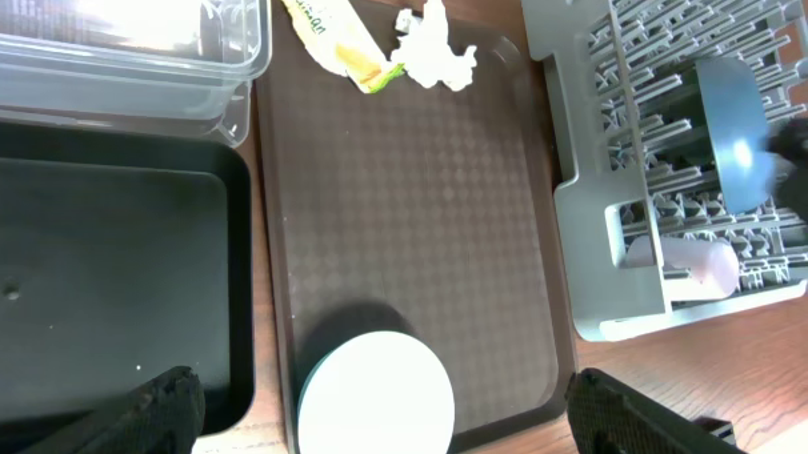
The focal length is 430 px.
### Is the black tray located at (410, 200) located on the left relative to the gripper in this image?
no

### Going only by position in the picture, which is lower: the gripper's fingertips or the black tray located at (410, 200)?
the gripper's fingertips

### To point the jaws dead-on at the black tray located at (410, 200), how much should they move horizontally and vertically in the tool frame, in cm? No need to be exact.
right: 2 centimeters, down: 7 centimeters

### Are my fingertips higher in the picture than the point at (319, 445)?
yes

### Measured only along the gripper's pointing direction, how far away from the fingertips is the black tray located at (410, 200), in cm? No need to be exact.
roughly 30 centimeters

